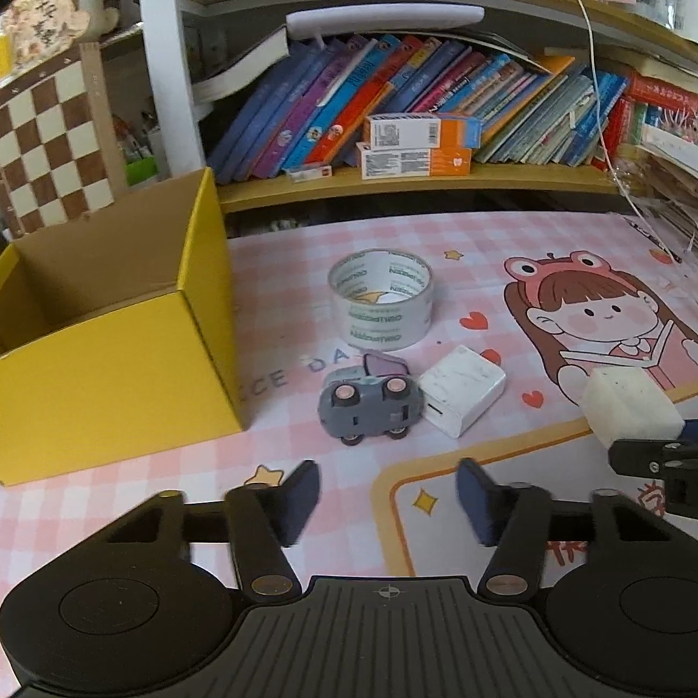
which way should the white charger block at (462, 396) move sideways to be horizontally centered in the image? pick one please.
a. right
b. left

b

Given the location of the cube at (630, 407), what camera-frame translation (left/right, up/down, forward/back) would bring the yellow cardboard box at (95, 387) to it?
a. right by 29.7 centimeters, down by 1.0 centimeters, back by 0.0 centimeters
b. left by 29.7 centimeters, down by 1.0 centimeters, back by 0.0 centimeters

a

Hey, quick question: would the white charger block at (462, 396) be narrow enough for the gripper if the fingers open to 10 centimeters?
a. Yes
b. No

a

